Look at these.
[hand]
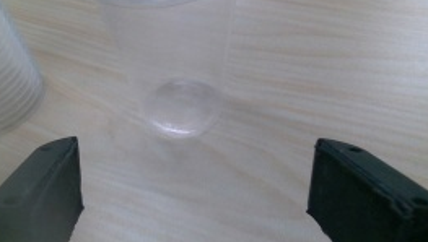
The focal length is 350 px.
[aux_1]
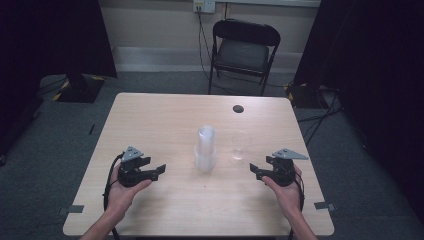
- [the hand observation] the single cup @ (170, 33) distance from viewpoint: 14.5 cm
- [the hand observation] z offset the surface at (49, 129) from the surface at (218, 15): 5.2 cm
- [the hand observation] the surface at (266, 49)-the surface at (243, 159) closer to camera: the surface at (243, 159)
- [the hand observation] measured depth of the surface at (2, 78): 18.7 cm
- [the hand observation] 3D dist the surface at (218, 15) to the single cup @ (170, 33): 2.2 cm
